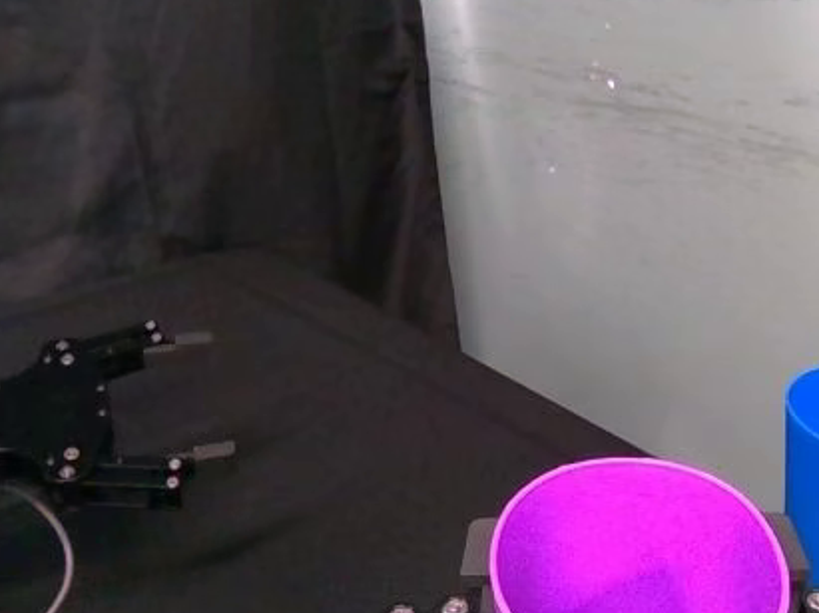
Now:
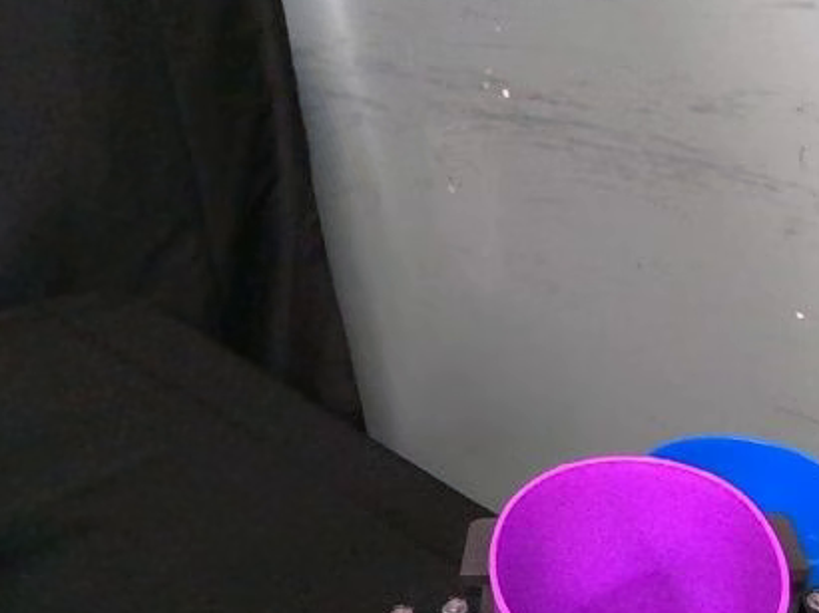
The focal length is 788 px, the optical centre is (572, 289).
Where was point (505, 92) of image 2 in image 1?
[610, 83]
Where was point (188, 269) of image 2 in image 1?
[318, 234]
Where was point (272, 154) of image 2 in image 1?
[392, 133]
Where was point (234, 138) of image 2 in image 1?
[362, 118]
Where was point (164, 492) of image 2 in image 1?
[344, 411]
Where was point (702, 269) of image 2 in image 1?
[787, 246]
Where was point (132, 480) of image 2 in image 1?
[315, 401]
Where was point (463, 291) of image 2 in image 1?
[557, 263]
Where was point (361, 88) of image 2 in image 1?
[471, 76]
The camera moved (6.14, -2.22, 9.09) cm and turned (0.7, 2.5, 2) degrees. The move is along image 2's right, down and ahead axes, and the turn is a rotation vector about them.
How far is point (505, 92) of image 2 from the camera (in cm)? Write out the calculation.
Match in image 1: (610, 83)
Lens distortion: small
Without the rotation = (610, 83) rotated by (-0.7, -2.5, -2) degrees = (569, 93)
Parallax in x = 569 - 505 = 64 px
Pixels from centre = 569 - 572 = -3 px
Depth = (focal length · move right - pixels from centre · move ahead) / parallax = (788 · 6.14 - (-3) · 9.09) / 64 = (4838.32 - (-27.27)) / 64 = 4865.59 / 64 = 76.0 cm
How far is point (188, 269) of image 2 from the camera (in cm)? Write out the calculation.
Match in image 1: (318, 234)
Lens distortion: small
Without the rotation = (318, 234) rotated by (-0.7, -2.5, -2) degrees = (278, 253)
Parallax in x = 278 - 188 = 90 px
Pixels from centre = 278 - 572 = -294 px
Depth = (focal length · move right - pixels from centre · move ahead) / parallax = (788 · 6.14 - (-294) · 9.09) / 90 = (4838.32 - (-2672.46)) / 90 = 7510.78 / 90 = 83.5 cm
